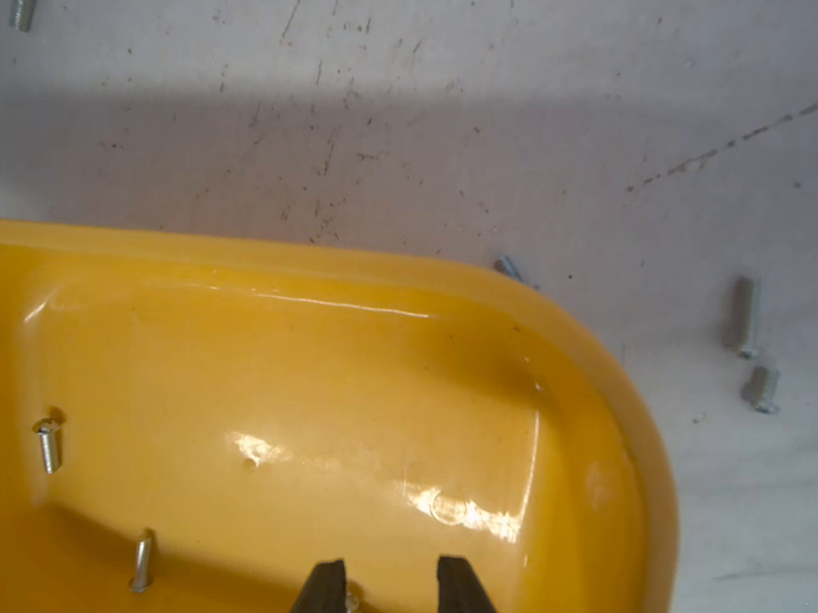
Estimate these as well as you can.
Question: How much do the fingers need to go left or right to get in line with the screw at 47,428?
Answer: About 152 mm to the left.

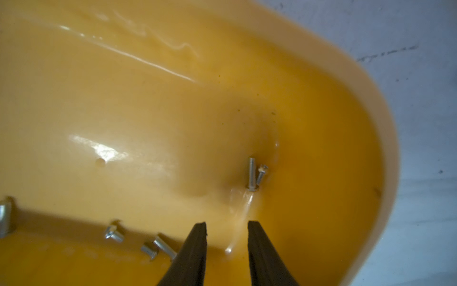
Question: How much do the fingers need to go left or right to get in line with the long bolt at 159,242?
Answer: About 54 mm to the left.

